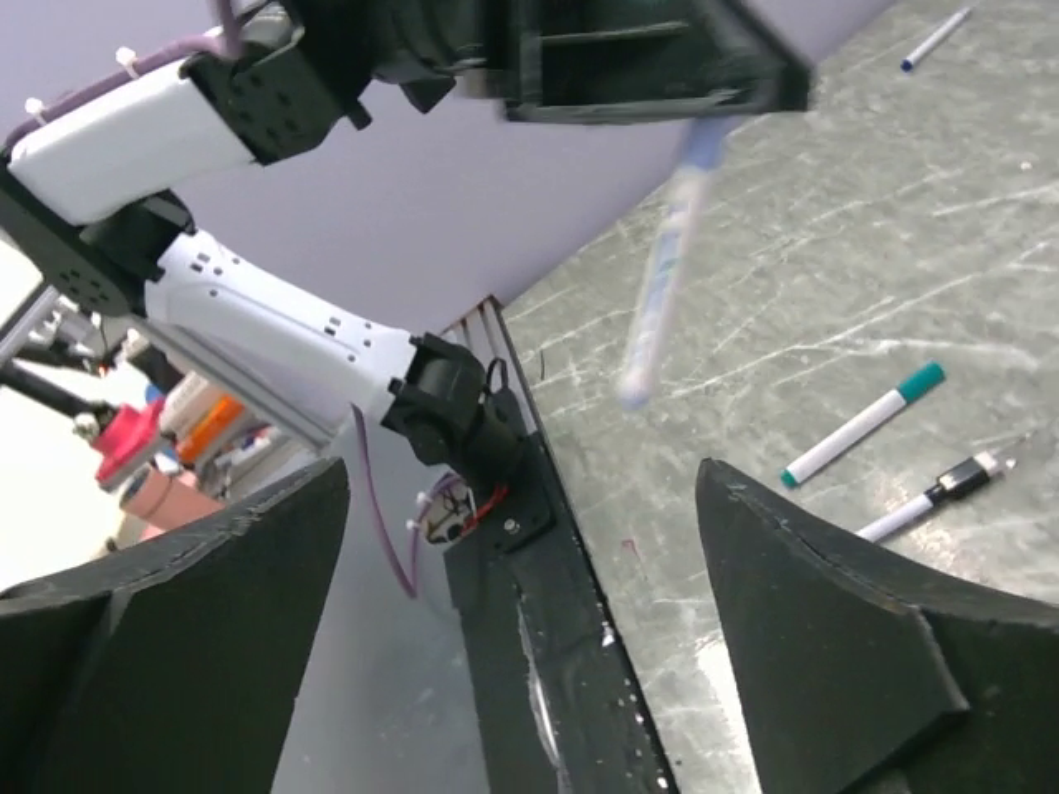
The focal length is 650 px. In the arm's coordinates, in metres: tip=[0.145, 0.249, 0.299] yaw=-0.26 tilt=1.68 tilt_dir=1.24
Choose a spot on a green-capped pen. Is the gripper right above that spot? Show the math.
Green-capped pen: pixel (861, 427)
Where the gripper would land: below the picture
Error right in the picture ~ 0.064 m
Error up in the picture ~ 0.200 m
Picture right, in the arm's axes = (cos(yaw), sin(yaw)) = (cos(-0.26), sin(-0.26)) = (0.966, -0.257)
Picture up, in the arm's axes = (-sin(yaw), cos(yaw)) = (0.257, 0.966)
Move = error right * picture right + error up * picture up = 0.064 * (0.966, -0.257) + 0.200 * (0.257, 0.966) = (0.113, 0.177) m
New position = tip + move = (0.145, 0.249) + (0.113, 0.177) = (0.258, 0.426) m
Distance to move = sqrt(0.113**2 + 0.177**2) = 0.210 m
Lined up (within 0.02 m)? 0.210 >= 0.02, so no
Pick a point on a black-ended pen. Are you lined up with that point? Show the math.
Black-ended pen: pixel (947, 490)
Where the gripper would land: below the picture
Error right in the picture ~ 0.090 m
Error up in the picture ~ 0.136 m
Picture right, in the arm's axes = (cos(yaw), sin(yaw)) = (cos(-0.26), sin(-0.26)) = (0.966, -0.257)
Picture up, in the arm's axes = (-sin(yaw), cos(yaw)) = (0.257, 0.966)
Move = error right * picture right + error up * picture up = 0.090 * (0.966, -0.257) + 0.136 * (0.257, 0.966) = (0.122, 0.108) m
New position = tip + move = (0.145, 0.249) + (0.122, 0.108) = (0.267, 0.357) m
Distance to move = sqrt(0.122**2 + 0.108**2) = 0.163 m
Lined up (within 0.02 m)? 0.163 >= 0.02, so no
